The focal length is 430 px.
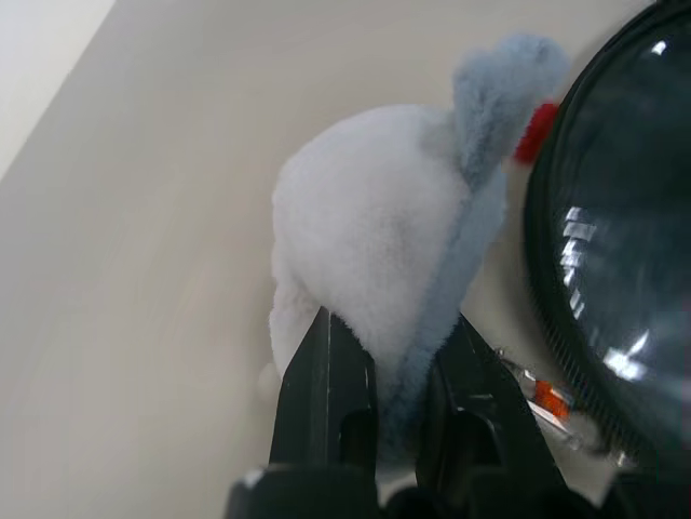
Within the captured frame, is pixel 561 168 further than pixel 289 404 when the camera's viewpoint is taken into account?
Yes

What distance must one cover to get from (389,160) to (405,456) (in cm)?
5.2

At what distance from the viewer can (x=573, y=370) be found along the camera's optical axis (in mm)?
122

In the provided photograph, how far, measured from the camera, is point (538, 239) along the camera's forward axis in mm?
136

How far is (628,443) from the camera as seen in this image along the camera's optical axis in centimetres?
11.2

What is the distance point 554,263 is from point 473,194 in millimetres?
77

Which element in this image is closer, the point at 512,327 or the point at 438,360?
the point at 438,360

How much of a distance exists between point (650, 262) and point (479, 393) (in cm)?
10.3

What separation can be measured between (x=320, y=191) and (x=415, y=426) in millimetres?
49

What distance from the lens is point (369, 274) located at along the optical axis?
71 millimetres

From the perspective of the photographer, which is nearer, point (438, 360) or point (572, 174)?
point (438, 360)

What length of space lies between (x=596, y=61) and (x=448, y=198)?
126mm

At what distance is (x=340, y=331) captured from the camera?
71 mm

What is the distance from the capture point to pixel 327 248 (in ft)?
0.262

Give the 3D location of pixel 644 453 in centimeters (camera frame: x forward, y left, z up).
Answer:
(11.0, -7.7, -5.0)

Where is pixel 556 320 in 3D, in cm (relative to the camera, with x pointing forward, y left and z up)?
(12.7, -6.3, -1.7)

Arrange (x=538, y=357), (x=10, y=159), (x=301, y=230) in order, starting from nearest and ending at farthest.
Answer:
(x=301, y=230), (x=538, y=357), (x=10, y=159)

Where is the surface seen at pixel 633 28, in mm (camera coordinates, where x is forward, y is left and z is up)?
(151, -102, 84)

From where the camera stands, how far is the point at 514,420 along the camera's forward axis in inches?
2.41

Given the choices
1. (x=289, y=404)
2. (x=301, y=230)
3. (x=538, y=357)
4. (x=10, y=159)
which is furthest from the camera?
(x=10, y=159)

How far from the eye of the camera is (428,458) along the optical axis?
0.067 m

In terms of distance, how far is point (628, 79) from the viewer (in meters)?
0.147
